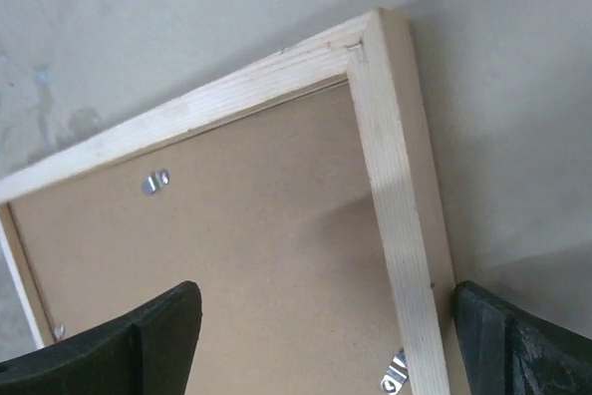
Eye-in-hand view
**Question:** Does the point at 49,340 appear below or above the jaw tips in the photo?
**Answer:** The point at 49,340 appears below the jaw tips in the photo.

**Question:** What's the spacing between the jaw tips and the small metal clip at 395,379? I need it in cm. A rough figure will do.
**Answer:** Close to 5 cm.

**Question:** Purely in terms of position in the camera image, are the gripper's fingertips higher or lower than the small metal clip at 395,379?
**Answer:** The gripper's fingertips are higher in the camera image.

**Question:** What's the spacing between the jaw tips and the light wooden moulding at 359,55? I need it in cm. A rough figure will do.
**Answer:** Close to 8 cm.

